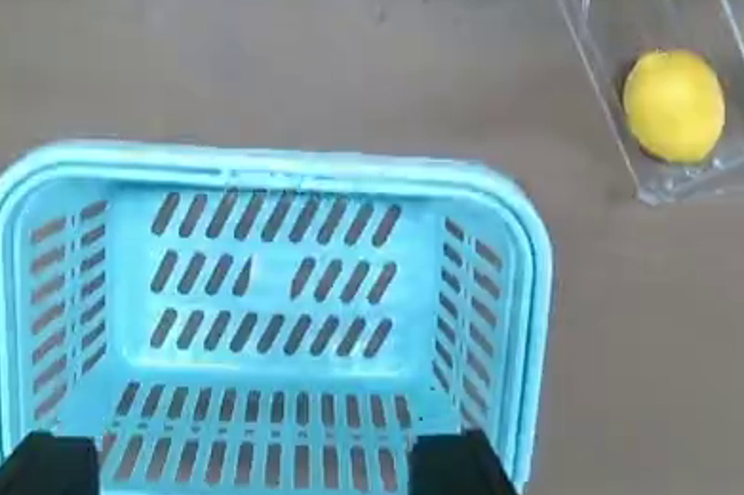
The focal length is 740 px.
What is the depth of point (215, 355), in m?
0.603
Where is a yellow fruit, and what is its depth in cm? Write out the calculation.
Pixel: (674, 103)
Endpoints: (674, 50), (674, 164)
Span in pixels = 164 - 50 = 114 px
Physical span ≈ 8.1 cm
Distance from the camera = focal length · physical span / span in pixels = 740 · 8.1 / 114 = 52.6 cm
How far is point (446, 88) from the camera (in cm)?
56.6
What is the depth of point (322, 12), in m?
0.557
